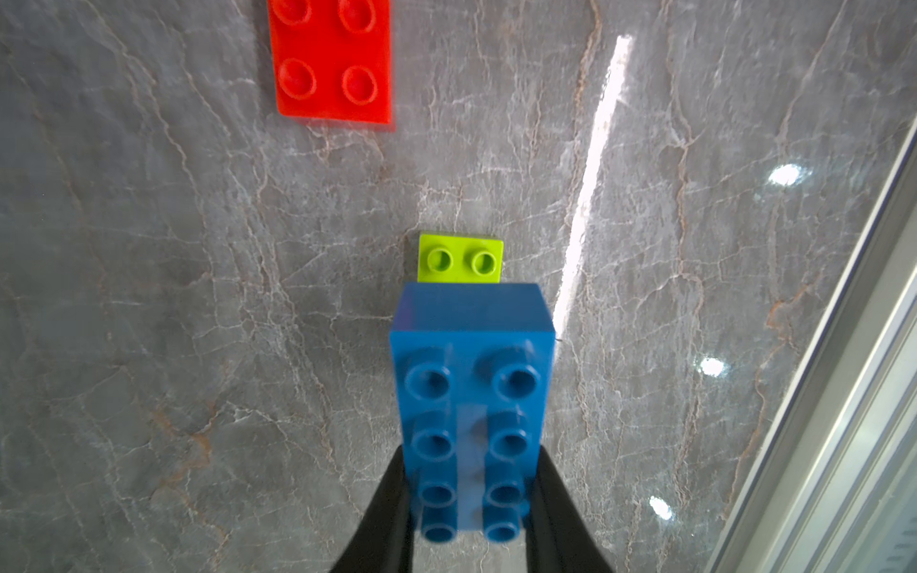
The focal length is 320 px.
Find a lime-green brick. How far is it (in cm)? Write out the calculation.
Location: (456, 259)
Edge pixels: (419, 257), (501, 263)
Apparent size = sqrt((501 - 419)^2 + (263 - 257)^2) = 82 px
Real size ≈ 3.0 cm
Distance = focal length * real size / apparent size = 320 * 3.0 / 82 = 11.7 cm
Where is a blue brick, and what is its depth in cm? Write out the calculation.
Location: (473, 335)
Edge pixels: (399, 412), (544, 412)
Apparent size = 544 - 399 = 145 px
Real size ≈ 3.1 cm
Distance = focal length * real size / apparent size = 320 * 3.1 / 145 = 6.8 cm
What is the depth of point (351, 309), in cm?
12.5
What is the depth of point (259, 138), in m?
0.105
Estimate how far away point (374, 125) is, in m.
0.109
